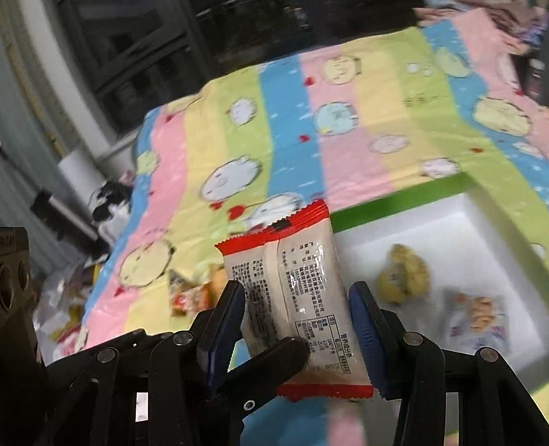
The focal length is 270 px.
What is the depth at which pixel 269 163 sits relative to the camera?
62.9 cm

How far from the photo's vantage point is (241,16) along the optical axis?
41.29 inches

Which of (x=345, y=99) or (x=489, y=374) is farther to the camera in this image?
(x=345, y=99)

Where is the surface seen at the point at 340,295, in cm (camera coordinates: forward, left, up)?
(10.6, -2.7, -3.0)

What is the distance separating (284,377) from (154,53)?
143.8 cm

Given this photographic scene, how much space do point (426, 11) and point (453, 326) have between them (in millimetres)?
887

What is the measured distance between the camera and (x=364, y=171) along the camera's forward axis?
47.0cm

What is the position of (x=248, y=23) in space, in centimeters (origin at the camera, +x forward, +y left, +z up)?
(107.9, 15.1, 99.4)

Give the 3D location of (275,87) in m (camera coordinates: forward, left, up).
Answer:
(0.646, 0.003, 0.356)

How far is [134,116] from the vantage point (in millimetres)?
1280

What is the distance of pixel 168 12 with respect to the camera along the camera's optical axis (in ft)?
2.979

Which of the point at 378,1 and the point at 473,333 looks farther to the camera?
the point at 378,1

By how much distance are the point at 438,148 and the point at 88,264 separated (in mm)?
1806

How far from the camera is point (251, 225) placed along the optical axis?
480 millimetres

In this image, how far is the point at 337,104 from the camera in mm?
614

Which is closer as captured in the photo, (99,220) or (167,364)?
(167,364)

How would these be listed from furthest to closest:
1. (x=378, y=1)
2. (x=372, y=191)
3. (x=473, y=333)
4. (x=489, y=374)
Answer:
1. (x=378, y=1)
2. (x=372, y=191)
3. (x=473, y=333)
4. (x=489, y=374)

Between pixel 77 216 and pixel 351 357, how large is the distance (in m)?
1.617

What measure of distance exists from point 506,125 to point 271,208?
1.915ft

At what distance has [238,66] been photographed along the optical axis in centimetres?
121.9

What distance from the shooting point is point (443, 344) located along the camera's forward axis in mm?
212

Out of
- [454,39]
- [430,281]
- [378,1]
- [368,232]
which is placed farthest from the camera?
[378,1]

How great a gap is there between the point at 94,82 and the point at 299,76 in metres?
1.210
